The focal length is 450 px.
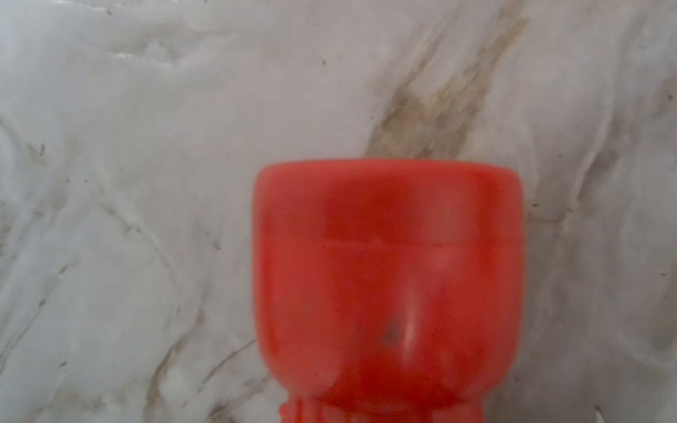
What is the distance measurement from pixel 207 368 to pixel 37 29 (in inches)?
4.15

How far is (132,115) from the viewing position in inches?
5.10

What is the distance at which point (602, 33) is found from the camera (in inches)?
3.49

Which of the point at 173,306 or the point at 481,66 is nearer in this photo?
the point at 481,66

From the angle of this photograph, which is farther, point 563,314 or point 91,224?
point 91,224

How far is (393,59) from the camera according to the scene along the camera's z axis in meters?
0.104

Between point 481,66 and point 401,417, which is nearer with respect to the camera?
point 401,417

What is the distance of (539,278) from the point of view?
91 millimetres

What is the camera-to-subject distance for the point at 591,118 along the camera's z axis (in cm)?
8.9

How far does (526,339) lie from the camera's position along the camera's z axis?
9.2cm

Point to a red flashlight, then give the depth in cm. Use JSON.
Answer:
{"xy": [385, 288], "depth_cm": 6.2}

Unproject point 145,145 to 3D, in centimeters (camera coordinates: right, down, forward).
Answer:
(-5.1, -1.6, 12.8)

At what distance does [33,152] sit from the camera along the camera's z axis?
0.141 meters

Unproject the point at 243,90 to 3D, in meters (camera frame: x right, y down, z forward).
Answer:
(-0.023, -0.028, 0.118)

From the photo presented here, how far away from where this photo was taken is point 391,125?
4.08 inches

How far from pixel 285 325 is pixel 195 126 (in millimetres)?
71

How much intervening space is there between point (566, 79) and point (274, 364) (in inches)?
3.06

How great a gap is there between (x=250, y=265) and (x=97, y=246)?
4.7cm
